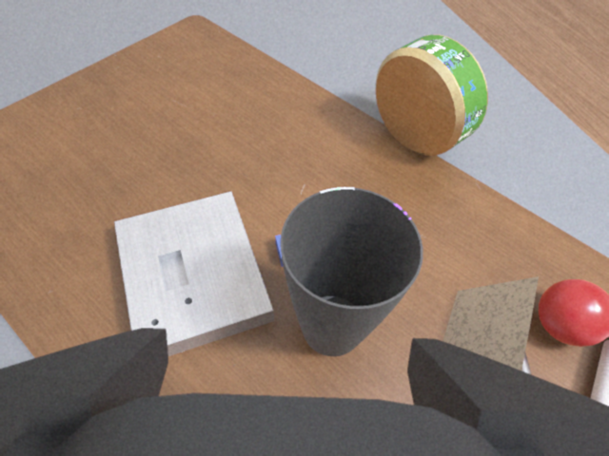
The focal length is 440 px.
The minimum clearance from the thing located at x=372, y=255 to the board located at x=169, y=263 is 1.5 cm.
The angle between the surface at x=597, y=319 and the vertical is 55°.
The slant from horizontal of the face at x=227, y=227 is 0°.
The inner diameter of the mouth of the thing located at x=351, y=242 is 6.1 cm.
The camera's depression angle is 56°.
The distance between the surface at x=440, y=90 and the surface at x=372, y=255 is 13.8 cm.
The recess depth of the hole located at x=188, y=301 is 0.7 cm.
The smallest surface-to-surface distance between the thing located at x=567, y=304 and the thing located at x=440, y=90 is 11.7 cm.
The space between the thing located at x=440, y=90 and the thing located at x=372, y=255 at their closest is 12.8 cm.
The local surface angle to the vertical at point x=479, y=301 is 34°.
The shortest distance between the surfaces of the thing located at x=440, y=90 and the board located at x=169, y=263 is 14.3 cm.
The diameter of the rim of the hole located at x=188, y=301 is 0.5 cm.
